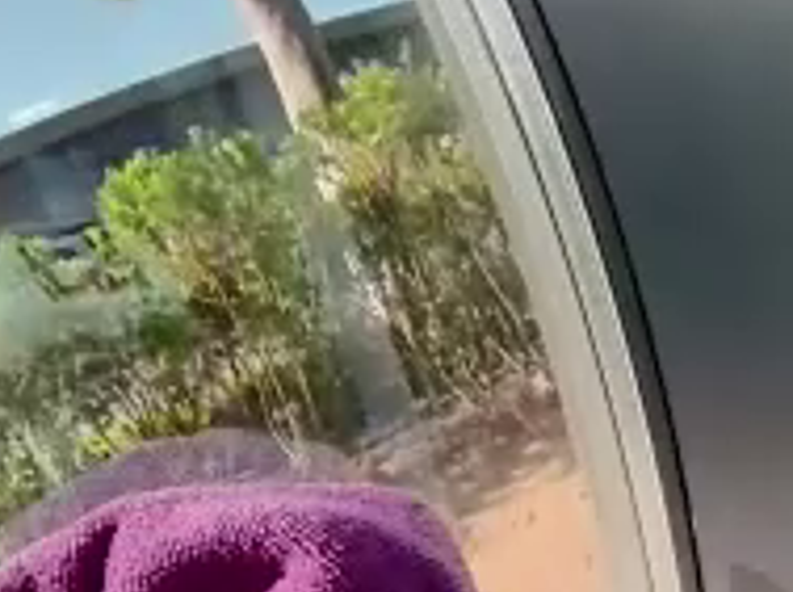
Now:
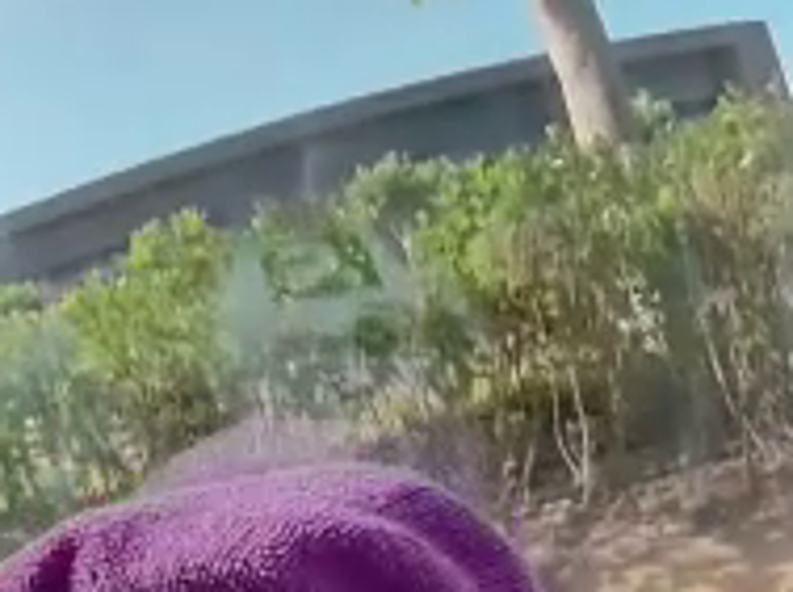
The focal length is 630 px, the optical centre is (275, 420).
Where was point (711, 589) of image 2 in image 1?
hidden
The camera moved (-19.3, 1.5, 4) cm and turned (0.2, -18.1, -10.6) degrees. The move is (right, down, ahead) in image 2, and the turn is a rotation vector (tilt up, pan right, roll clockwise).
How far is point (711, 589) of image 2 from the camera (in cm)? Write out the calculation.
Same point in image 1: hidden, so can't triangulate
Estimated depth ≈ 78.2 cm
